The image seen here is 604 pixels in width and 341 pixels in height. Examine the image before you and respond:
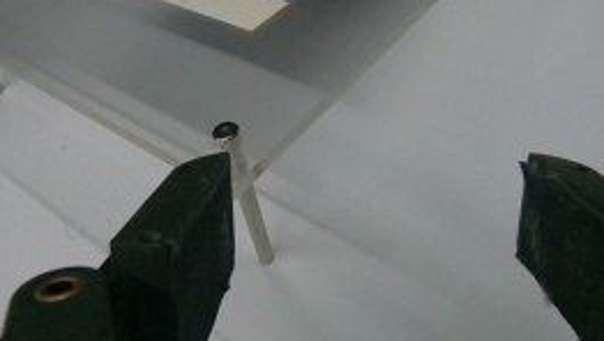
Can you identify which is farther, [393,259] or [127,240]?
[393,259]

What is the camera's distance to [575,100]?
0.659ft

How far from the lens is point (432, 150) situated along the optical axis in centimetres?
20.6

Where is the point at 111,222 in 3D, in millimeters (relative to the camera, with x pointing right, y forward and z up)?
(-83, 228, -23)

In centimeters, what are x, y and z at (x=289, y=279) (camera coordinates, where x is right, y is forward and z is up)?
(-0.4, 19.1, -4.1)

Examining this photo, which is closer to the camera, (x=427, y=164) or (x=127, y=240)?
(x=127, y=240)

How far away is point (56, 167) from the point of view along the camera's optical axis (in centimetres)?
25.6

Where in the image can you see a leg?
(245, 194)

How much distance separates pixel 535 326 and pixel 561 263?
93 millimetres

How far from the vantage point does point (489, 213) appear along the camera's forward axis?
0.18 m

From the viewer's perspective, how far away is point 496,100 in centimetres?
21.1

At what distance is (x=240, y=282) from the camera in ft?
0.64

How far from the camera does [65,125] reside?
0.891ft

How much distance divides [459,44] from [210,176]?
0.18m

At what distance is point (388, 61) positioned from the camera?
0.787ft

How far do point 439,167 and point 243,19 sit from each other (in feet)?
0.32

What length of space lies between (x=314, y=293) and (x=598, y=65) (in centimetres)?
15.5

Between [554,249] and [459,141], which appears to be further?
[459,141]
